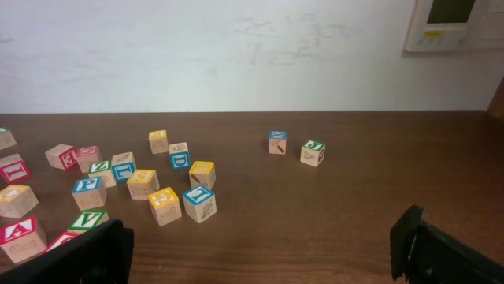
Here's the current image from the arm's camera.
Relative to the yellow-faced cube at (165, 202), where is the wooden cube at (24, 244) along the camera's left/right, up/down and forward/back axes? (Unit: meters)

left: 0.142, down: 0.037, back: 0.038

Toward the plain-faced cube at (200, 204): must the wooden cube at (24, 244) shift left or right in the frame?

right

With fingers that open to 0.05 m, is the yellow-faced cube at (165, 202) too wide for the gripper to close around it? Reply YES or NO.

NO

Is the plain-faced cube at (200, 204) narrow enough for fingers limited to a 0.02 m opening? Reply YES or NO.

NO

